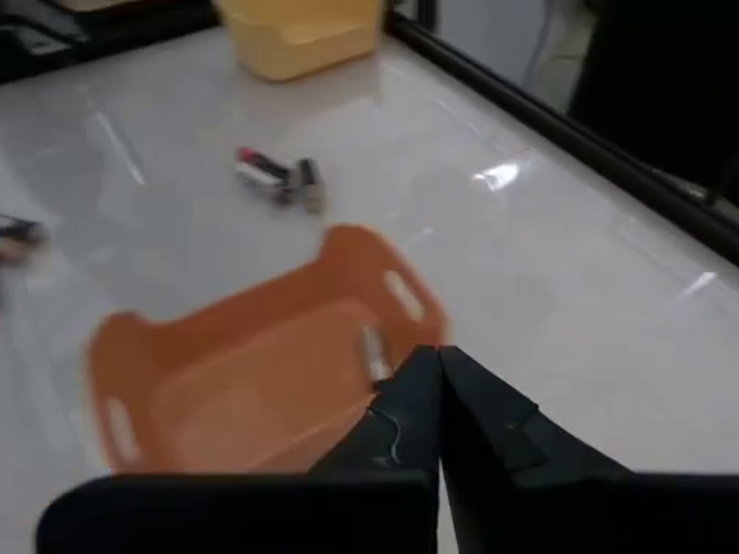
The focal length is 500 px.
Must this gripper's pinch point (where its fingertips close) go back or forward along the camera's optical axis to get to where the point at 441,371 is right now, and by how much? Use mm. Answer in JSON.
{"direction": "back", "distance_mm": 20}

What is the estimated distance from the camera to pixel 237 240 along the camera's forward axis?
35.8 cm

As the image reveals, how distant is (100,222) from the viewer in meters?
0.372

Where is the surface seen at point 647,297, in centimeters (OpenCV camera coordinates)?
(18.4, 1.4, 32.4)

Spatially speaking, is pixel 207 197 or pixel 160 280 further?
pixel 207 197

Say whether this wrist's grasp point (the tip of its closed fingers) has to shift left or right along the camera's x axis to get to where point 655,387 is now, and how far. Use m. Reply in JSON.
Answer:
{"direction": "right", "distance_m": 0.152}

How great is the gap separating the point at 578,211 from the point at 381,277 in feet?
0.614

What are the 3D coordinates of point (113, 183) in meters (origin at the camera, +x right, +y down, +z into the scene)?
(-0.201, -0.073, 0.399)

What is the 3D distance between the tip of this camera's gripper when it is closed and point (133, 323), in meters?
0.195

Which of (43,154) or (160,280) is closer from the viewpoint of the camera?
(160,280)

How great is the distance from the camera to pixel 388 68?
509 mm

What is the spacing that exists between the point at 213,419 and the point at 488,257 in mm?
205

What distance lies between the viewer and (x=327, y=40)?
1.575 feet

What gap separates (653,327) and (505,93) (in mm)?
252

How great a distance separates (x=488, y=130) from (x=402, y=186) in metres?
0.111

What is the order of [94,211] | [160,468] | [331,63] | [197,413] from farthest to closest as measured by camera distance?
[331,63] → [94,211] → [197,413] → [160,468]

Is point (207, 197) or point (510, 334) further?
point (207, 197)

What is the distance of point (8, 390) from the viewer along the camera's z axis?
0.287 meters

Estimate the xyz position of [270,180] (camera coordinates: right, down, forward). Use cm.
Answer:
(-7.4, -7.2, 38.0)

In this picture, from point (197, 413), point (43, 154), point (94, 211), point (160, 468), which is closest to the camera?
point (160, 468)

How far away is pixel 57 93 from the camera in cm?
48.4

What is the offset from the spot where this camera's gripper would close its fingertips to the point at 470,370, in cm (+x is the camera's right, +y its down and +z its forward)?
(0.4, -0.2, -1.9)

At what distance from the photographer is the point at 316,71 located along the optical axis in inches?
19.94

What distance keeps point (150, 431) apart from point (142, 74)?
1.285 ft

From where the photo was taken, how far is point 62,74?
1.663ft

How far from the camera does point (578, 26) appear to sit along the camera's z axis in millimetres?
2378

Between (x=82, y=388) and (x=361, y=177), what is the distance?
0.241 m
